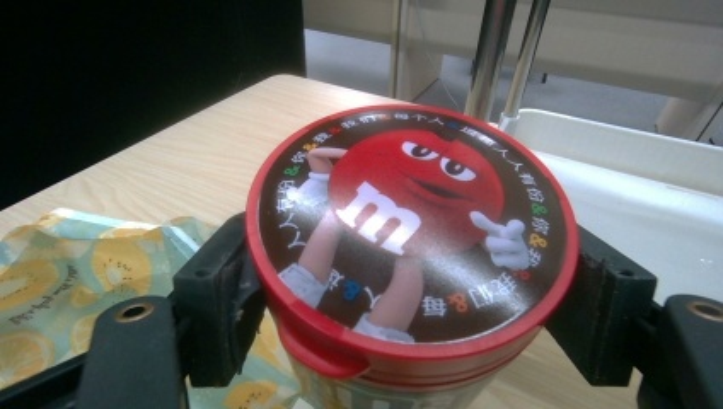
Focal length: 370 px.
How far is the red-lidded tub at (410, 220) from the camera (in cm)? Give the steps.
Actual span ≈ 6.2 cm
Edges: (253, 255), (575, 255)
Span in pixels = 575 − 253 = 322 px
Depth = focal length × actual span ÷ span in pixels = 370 × 6.2 ÷ 322 = 7.1 cm
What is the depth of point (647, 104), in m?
1.815
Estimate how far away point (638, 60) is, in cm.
123.0
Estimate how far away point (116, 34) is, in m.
0.907
